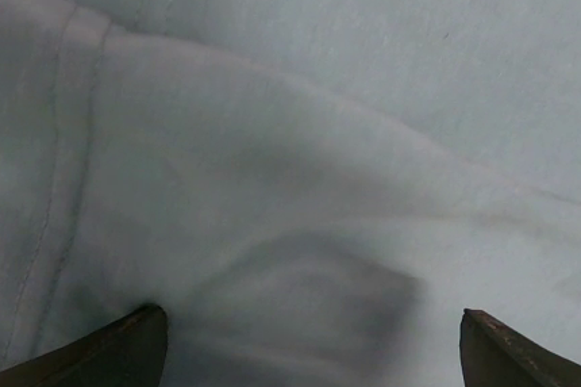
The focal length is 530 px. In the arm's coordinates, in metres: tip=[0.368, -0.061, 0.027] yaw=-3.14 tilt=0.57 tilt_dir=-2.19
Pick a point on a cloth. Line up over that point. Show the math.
Cloth: at (322, 141)
Going straight down, the gripper lands at: (297, 300)
Gap right in the image ~ 0.006 m
Gap up in the image ~ 0.048 m
Image right, in the arm's axes = (cos(yaw), sin(yaw)) = (cos(-3.14), sin(-3.14)) = (-1.000, -0.002)
Image up, in the arm's axes = (-sin(yaw), cos(yaw)) = (0.002, -1.000)
Move = gap right * image right + gap up * image up = 0.006 * (-1.000, -0.002) + 0.048 * (0.002, -1.000) = (-0.006, -0.048) m
Target = tip + move = (0.368, -0.061) + (-0.006, -0.048) = (0.362, -0.109) m
Distance to move = sqrt((-0.006)**2 + (-0.048)**2) = 0.048 m
Lined up before moving (within 0.02 m)? 0.048 >= 0.02, so no
